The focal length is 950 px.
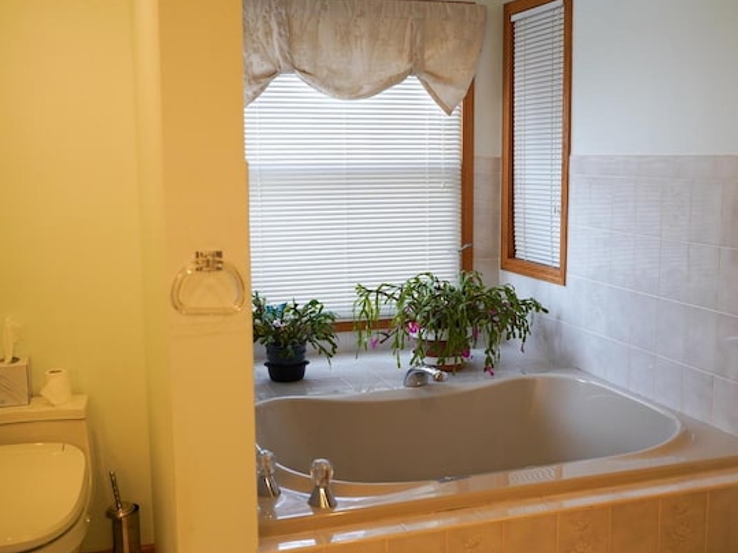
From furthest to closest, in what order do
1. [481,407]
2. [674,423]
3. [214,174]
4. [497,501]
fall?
[481,407]
[674,423]
[497,501]
[214,174]

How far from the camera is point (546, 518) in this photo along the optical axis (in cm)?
265

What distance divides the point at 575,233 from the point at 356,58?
1220 mm

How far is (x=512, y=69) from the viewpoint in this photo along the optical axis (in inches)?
172

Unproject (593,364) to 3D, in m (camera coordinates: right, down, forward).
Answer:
(0.92, 0.36, 3.87)

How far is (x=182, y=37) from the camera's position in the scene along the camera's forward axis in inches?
86.4

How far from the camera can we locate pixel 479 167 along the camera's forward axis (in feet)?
14.8

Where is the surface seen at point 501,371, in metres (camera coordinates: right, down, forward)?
(0.56, 0.40, 4.02)

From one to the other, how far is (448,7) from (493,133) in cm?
63

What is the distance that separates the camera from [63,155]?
311 cm

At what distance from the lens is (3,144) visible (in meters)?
3.07

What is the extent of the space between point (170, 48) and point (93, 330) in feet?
4.33

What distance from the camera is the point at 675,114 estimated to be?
3.29 meters

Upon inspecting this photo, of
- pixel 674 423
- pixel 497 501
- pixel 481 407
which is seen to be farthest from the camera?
pixel 481 407

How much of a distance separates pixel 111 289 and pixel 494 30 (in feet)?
7.34

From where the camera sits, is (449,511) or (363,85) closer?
(449,511)

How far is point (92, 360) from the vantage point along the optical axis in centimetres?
321

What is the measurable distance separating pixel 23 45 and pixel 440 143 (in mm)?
2012

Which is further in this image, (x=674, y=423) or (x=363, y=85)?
(x=363, y=85)

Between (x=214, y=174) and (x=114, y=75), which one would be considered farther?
(x=114, y=75)

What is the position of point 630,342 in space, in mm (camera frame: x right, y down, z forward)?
(998, 253, 3605)

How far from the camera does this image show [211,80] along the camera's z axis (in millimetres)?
2235

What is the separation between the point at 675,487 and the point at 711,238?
87cm
